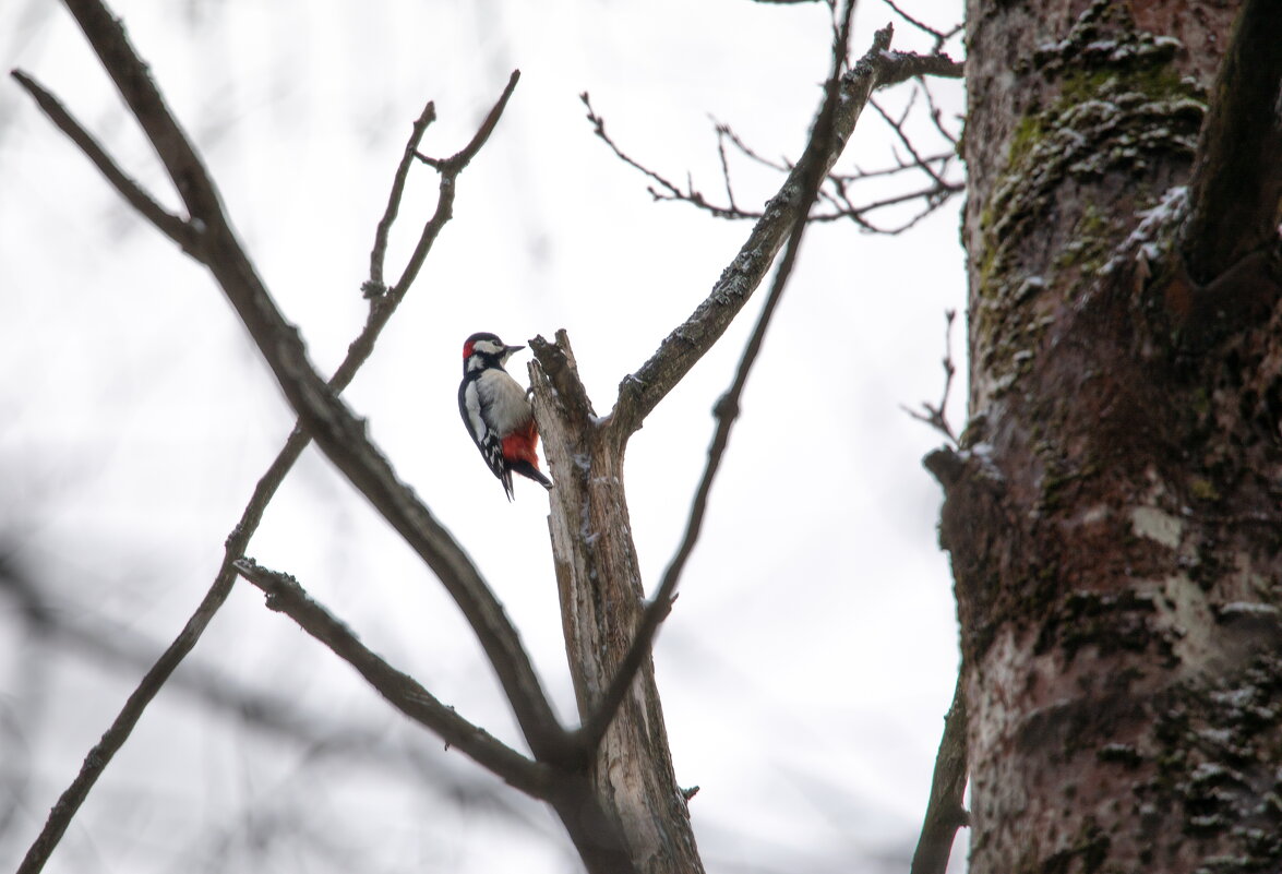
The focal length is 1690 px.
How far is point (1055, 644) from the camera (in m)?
0.847
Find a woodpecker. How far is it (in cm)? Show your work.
Pixel: (499, 411)
Endpoints: (475, 333), (511, 499)
Size in the image = √((511 − 475)² + (499 − 333)²) = 170 px
True size ≈ 22.0 cm
Distance = focal length × true size / size in the image = 1690 × 22.0 / 170 = 218.7 cm
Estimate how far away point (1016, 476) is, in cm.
86.9
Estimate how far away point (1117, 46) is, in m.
0.912
